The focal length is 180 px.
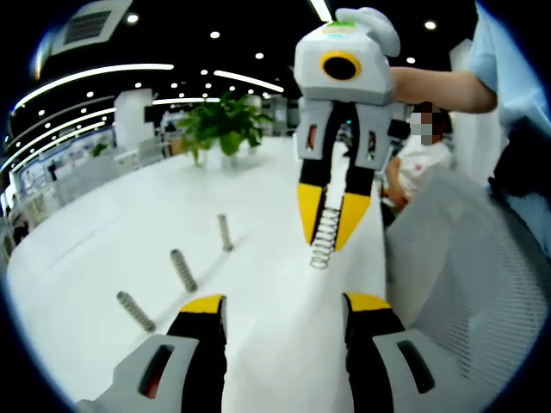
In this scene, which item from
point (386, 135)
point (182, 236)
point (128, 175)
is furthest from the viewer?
point (128, 175)

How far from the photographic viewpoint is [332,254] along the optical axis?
249 mm

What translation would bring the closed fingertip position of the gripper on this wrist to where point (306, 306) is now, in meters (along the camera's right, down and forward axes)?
(0.023, 0.043, 0.058)

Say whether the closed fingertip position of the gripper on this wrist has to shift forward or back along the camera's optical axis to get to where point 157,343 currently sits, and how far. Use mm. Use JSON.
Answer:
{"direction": "back", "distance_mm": 69}

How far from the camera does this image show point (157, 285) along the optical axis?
7.21 inches

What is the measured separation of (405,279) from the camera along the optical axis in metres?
0.187

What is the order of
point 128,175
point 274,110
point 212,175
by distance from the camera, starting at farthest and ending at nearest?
1. point 274,110
2. point 128,175
3. point 212,175

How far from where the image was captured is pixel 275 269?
0.736 ft

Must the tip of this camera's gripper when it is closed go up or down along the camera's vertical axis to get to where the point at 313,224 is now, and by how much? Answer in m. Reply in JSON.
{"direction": "up", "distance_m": 0.048}

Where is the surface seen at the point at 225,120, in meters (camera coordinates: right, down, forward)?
(-0.184, -0.302, 0.542)

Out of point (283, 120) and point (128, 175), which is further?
point (283, 120)

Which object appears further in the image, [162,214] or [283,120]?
[283,120]

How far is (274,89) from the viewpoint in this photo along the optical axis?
15.152ft

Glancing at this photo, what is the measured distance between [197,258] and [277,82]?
18.531ft

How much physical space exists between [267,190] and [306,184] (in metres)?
0.327

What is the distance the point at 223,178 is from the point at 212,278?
411 millimetres

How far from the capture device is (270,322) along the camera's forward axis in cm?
15.8

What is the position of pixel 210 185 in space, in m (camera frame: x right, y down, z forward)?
(-0.206, -0.074, 0.504)

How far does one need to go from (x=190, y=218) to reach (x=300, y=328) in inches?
11.31

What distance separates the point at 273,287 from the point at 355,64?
22.3cm

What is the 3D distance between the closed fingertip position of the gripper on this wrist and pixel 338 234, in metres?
0.060

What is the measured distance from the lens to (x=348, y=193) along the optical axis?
130mm

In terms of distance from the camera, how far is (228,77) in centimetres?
424.1

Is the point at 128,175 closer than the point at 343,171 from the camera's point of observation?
No

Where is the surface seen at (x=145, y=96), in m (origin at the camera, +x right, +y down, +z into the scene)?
(-3.376, -2.855, 2.953)

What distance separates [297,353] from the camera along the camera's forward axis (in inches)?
4.98

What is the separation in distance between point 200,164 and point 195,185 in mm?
207
